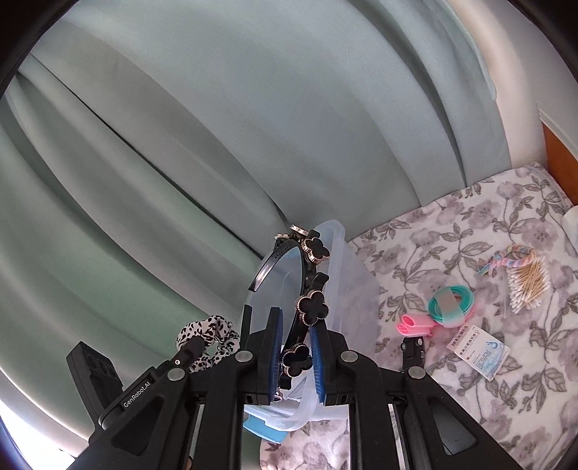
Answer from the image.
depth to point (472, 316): 23.5 cm
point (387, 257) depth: 43.2 cm
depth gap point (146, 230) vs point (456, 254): 5.2 cm
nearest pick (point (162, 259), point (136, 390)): point (136, 390)
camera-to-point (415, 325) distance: 21.9 cm
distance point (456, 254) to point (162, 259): 52.5 cm
